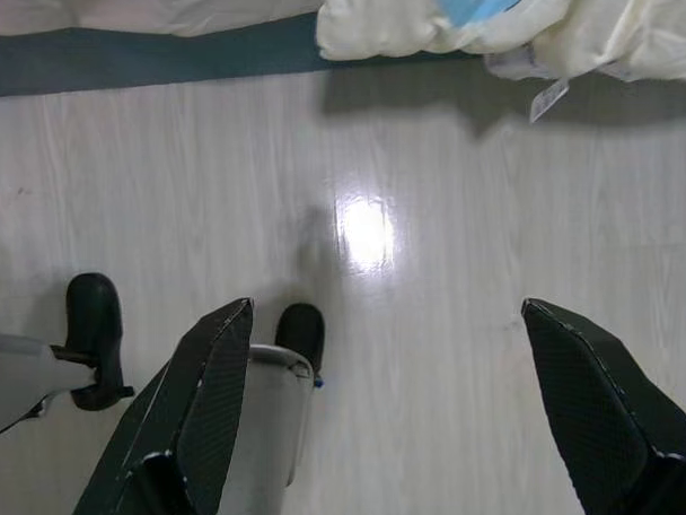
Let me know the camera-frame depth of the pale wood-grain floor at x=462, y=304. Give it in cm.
67 centimetres.
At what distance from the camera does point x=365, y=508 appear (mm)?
691 millimetres.
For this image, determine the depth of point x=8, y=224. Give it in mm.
659 millimetres.
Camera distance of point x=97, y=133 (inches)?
26 inches.
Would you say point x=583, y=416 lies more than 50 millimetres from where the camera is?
Yes.
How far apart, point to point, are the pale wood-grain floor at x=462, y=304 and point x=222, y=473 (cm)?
62 centimetres.
